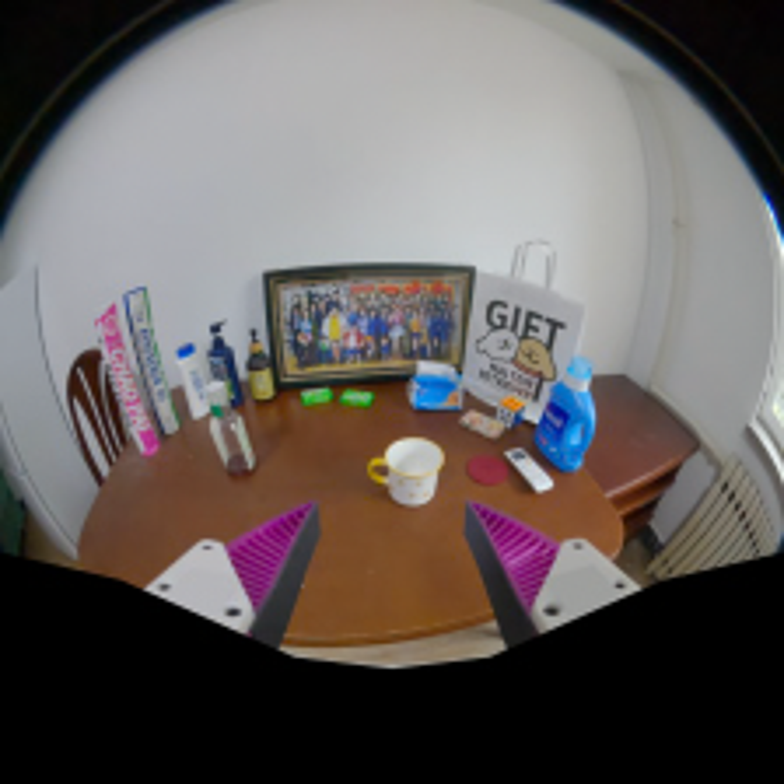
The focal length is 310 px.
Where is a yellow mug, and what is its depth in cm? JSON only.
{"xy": [411, 463], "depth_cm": 55.6}
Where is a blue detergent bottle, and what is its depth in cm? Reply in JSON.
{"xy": [568, 425], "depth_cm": 56.1}
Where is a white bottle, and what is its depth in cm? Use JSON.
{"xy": [194, 383], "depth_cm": 67.3}
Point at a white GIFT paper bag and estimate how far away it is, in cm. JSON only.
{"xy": [523, 337], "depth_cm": 68.8}
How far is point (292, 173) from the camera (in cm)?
64.2
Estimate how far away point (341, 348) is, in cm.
85.6
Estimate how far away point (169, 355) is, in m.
0.809
